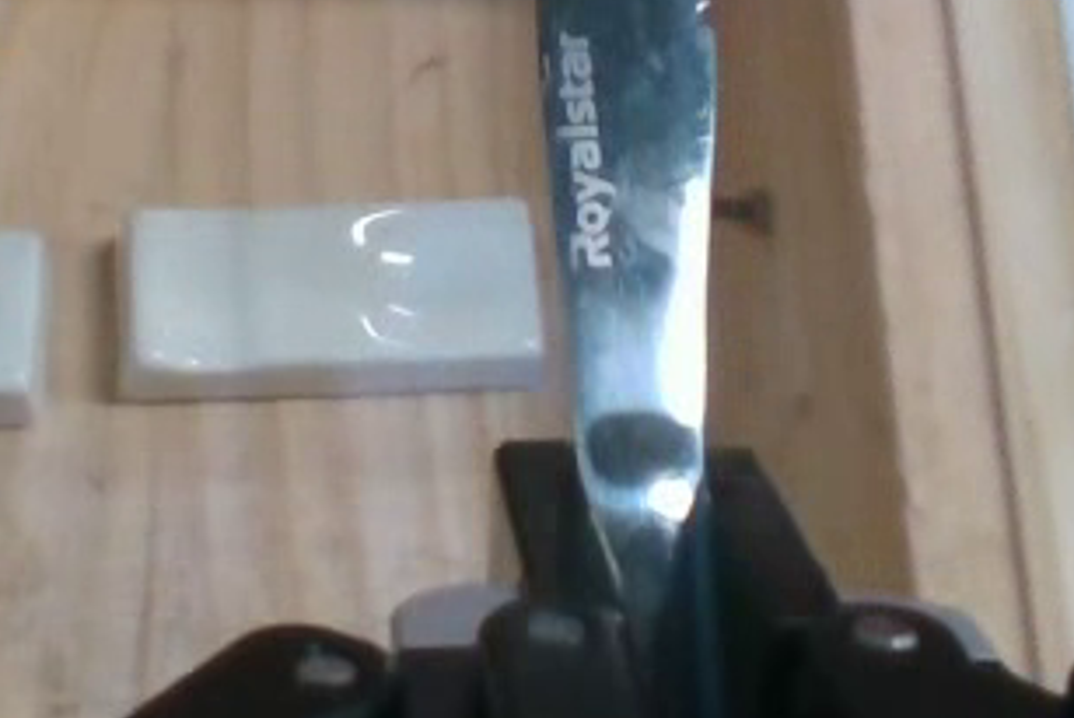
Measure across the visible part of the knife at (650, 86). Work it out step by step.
True span: about 1.4 cm
Opposite edges: (545, 93), (716, 83)
Span in pixels = sqrt((716 - 545)^2 + (93 - 83)^2) = 171 px
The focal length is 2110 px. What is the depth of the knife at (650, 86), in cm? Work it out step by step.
Distance from the camera = focal length * true span / span in pixels = 2110 * 1.4 / 171 = 17.3 cm
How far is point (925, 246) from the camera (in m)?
0.298
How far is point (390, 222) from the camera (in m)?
0.367
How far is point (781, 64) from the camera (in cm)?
34.1
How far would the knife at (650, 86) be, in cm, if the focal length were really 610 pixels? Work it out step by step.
Distance from the camera = focal length * true span / span in pixels = 610 * 1.4 / 171 = 5.0 cm
